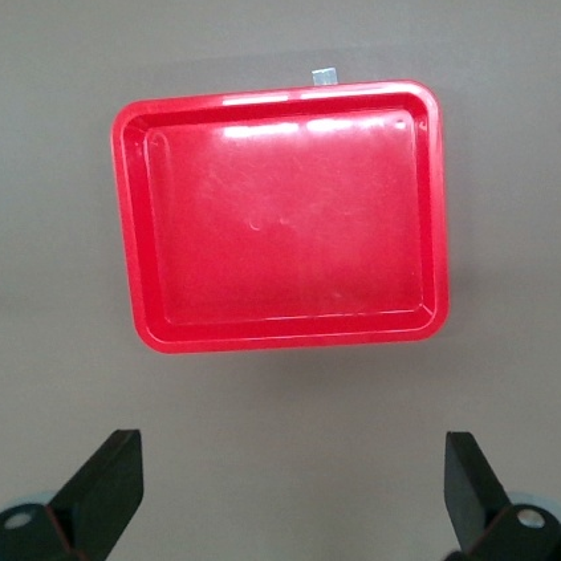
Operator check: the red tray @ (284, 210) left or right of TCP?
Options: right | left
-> left
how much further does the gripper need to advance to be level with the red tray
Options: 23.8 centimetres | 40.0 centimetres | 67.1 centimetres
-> 40.0 centimetres
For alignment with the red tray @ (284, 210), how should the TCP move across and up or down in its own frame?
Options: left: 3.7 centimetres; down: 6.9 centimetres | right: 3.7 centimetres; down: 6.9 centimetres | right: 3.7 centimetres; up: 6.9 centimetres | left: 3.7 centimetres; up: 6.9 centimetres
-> left: 3.7 centimetres; up: 6.9 centimetres
